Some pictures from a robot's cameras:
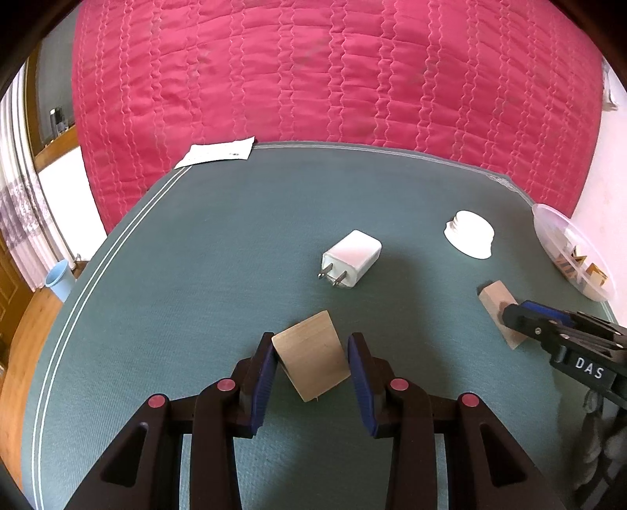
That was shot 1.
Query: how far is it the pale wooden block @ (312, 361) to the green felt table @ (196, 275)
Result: Roughly 13.5 centimeters in a straight line.
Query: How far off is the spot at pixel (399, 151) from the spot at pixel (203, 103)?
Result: Estimated: 43.2 centimeters.
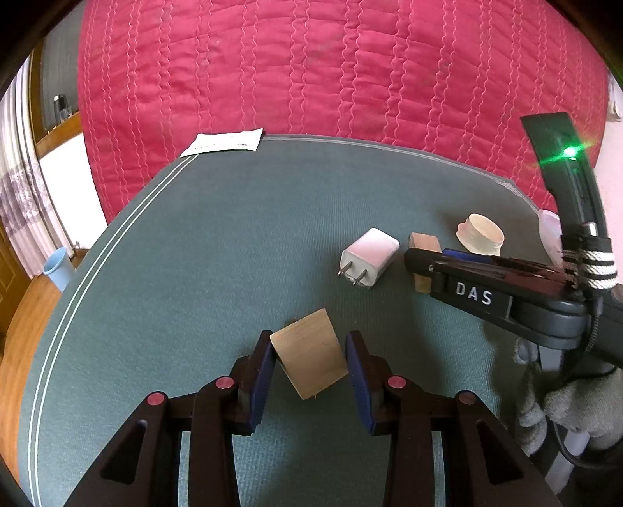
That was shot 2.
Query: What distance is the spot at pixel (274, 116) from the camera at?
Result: Depth: 41.0 centimeters.
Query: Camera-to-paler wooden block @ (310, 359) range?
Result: That's 10.7 centimeters.
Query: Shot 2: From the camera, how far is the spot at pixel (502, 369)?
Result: It's about 12.9 centimeters away.
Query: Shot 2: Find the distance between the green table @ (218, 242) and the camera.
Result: That's 20.2 centimeters.
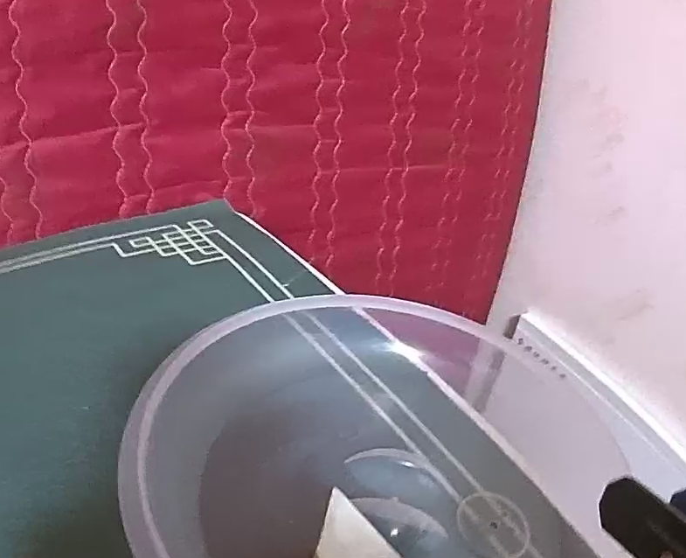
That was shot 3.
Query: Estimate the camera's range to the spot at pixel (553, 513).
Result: 23.2 centimeters from the camera.
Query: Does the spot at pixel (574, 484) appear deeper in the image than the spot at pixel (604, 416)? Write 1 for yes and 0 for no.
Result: 0
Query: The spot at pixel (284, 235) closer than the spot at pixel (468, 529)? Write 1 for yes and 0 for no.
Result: 0
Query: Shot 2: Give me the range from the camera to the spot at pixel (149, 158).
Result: Depth: 44.5 centimeters.
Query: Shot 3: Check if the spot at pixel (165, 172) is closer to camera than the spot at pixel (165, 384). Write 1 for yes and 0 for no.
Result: 0
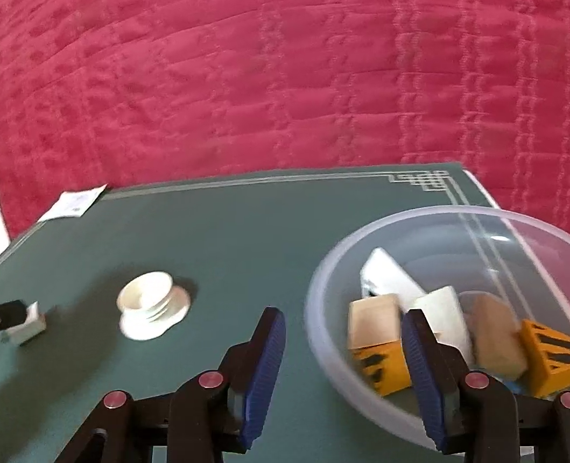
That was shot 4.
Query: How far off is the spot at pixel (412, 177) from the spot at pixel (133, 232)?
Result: Straight line: 38.6 centimeters.
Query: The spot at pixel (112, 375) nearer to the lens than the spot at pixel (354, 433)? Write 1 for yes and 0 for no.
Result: 0
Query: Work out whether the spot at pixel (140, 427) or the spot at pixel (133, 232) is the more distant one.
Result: The spot at pixel (133, 232) is the farther one.
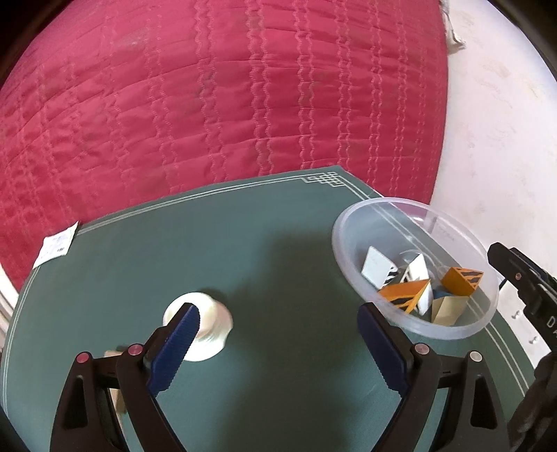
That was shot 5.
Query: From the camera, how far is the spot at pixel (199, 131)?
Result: Somewhere near 35.8 centimeters.
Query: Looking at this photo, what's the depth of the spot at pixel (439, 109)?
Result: Depth: 46.7 centimeters.
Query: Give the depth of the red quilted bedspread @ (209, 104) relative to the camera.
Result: Around 33.2 centimeters.
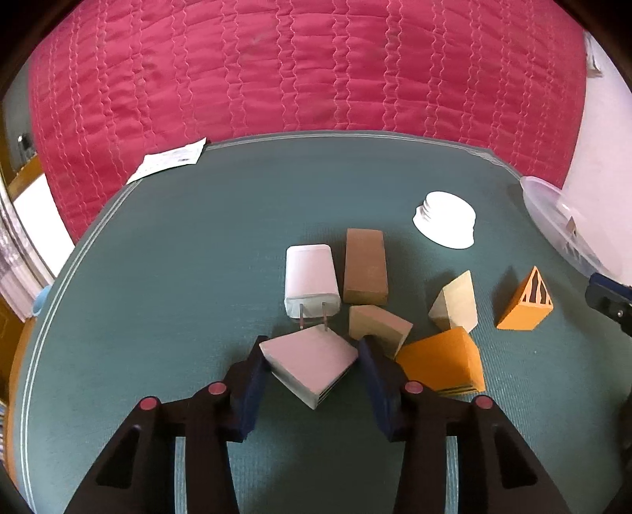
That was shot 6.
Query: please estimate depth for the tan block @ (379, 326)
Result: Its depth is about 11.2 centimeters.
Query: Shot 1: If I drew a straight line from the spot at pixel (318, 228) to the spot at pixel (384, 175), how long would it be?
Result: My estimate is 18.3 centimeters.
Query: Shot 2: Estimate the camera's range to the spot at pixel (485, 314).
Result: The depth is 8.7 centimeters.
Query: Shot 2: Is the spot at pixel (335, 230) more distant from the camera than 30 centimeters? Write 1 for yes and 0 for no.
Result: 0
